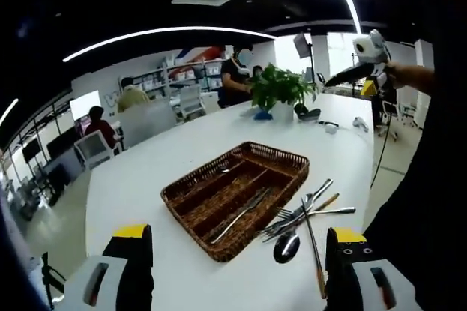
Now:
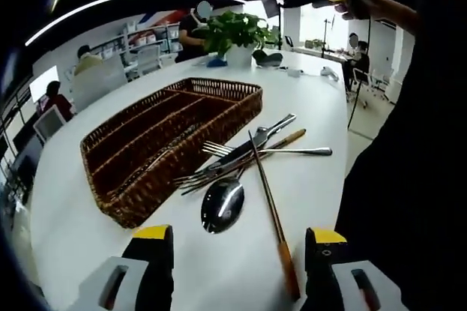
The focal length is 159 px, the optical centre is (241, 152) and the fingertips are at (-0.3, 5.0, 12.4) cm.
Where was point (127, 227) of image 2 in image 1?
[220, 261]
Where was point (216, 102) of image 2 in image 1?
[277, 174]
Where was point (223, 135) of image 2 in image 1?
[284, 201]
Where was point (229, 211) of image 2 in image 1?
[289, 251]
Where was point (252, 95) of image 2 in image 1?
[302, 169]
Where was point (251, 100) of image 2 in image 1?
[302, 173]
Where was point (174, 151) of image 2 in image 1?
[259, 217]
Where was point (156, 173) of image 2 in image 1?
[248, 230]
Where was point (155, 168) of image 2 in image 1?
[249, 227]
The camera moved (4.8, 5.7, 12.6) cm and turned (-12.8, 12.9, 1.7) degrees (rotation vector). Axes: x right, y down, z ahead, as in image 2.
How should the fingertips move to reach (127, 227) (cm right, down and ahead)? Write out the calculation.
Match in image 1: (220, 261)
Lens distortion: too large to triangulate
Depth by eye ≈ 13.6 cm
Right of the camera ≈ -13.6 cm
Down from the camera ≈ 8.9 cm
From the fingertips = (right, down, depth) - fingertips = (-13.6, 8.9, 13.6) - (-0.3, 5.0, 12.4) = (-13.3, 3.9, 1.2) cm
Would closing now pinch that exact spot? no
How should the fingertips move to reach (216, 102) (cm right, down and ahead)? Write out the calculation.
Match in image 1: (277, 174)
Lens distortion: too large to triangulate
Depth by eye ≈ 28.8 cm
Right of the camera ≈ -4.8 cm
Down from the camera ≈ -9.6 cm
From the fingertips = (right, down, depth) - fingertips = (-4.8, -9.6, 28.8) - (-0.3, 5.0, 12.4) = (-4.5, -14.6, 16.4) cm
Would closing now pinch that exact spot? no
